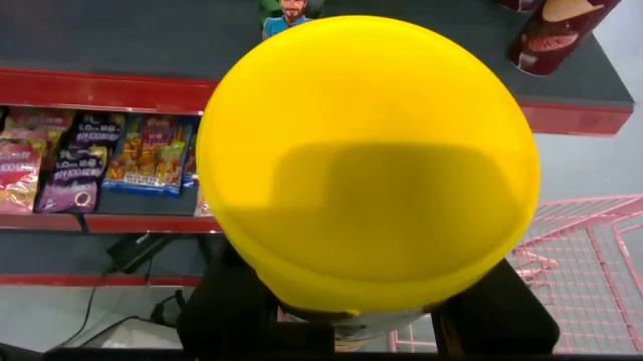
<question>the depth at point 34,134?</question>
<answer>It's 73.1cm away.</answer>
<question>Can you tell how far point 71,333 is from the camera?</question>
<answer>It's 102.1cm away.</answer>
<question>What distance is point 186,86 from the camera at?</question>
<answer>36.4cm from the camera.</answer>
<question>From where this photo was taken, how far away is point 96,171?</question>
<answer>72.5cm or so.</answer>
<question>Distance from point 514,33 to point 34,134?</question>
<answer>It comes to 95.4cm.</answer>
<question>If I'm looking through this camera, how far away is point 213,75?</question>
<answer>Close to 36.7cm.</answer>
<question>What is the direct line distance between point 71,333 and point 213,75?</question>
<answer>Straight line: 108.9cm.</answer>
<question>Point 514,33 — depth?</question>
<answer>Maybe 46.8cm.</answer>
